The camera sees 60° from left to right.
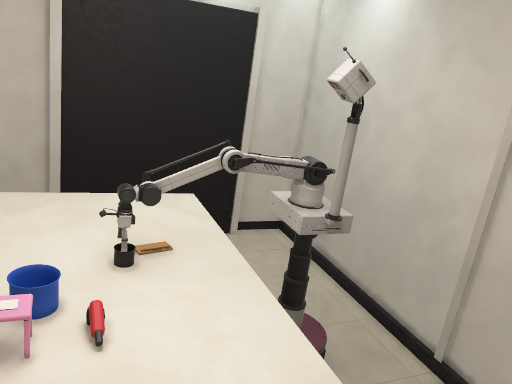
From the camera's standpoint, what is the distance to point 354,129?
2026 mm

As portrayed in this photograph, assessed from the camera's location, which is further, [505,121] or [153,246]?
[505,121]

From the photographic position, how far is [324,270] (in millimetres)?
3954

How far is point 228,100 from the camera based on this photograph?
13.113 ft

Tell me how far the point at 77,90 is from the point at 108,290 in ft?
7.340

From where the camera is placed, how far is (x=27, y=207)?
2478 mm

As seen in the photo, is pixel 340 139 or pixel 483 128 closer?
pixel 483 128

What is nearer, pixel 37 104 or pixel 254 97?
pixel 37 104

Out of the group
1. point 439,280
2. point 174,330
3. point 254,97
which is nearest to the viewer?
point 174,330

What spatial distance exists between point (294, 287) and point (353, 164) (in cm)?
159.1

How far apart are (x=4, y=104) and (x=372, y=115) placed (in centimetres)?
287.1

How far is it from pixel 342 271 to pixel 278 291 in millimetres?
660

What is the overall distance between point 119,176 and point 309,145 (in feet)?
5.961

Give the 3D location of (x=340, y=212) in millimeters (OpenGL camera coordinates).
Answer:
(433, -105, -2258)

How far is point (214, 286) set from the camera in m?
1.943

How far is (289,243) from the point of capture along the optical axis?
4.442 m

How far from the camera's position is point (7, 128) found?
3.481m

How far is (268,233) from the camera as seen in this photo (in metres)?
4.615

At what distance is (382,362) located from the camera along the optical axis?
2.824 meters

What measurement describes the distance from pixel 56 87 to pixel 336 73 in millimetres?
2407

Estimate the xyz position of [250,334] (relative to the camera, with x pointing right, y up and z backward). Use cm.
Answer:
(-2.1, -53.3, -164.7)

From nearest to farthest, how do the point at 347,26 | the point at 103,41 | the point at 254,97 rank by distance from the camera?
1. the point at 103,41
2. the point at 347,26
3. the point at 254,97

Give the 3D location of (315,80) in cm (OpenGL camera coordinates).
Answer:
(57.4, 107.5, -424.6)
